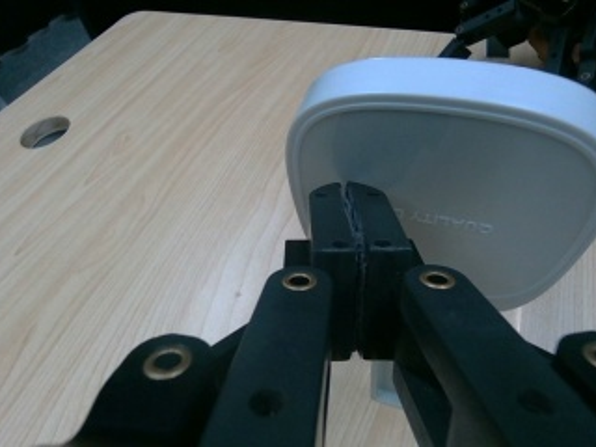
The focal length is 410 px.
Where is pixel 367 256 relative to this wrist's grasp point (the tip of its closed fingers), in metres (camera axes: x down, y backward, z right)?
(0.005, 0.030, -0.001)

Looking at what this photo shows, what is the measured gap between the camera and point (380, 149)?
104 mm

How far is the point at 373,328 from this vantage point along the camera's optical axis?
87mm

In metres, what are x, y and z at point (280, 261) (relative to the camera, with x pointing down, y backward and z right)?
(0.026, -0.276, -0.012)

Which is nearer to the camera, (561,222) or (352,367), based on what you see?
(561,222)

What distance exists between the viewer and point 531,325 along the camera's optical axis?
22.3cm

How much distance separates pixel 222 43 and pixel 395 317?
1.567 feet

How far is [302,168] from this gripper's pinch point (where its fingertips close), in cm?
2.3

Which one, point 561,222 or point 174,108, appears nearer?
point 561,222

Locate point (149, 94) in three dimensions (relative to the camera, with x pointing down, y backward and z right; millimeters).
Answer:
(-139, -441, -159)

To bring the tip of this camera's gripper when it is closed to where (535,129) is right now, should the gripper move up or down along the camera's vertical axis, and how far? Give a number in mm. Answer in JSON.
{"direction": "up", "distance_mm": 22}

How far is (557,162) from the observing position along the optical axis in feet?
0.284

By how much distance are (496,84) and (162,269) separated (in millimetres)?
253

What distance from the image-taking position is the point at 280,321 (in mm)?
66

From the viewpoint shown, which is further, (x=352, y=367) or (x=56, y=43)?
(x=56, y=43)

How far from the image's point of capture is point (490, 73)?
86 millimetres

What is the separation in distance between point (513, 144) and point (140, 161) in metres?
0.341

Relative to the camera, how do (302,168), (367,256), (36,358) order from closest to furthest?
(367,256) < (302,168) < (36,358)

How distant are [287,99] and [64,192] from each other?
0.714ft

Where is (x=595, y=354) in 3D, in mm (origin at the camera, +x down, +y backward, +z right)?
(20, -58, 44)

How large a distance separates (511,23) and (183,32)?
388 mm

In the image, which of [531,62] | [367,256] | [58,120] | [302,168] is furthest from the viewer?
[58,120]

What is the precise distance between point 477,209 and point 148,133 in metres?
0.358

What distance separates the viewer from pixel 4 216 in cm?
34.9

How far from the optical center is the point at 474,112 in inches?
3.37

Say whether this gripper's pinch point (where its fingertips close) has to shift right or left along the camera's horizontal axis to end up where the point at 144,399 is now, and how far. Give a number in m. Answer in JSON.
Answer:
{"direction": "left", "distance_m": 0.035}

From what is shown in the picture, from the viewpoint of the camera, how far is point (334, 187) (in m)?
0.103
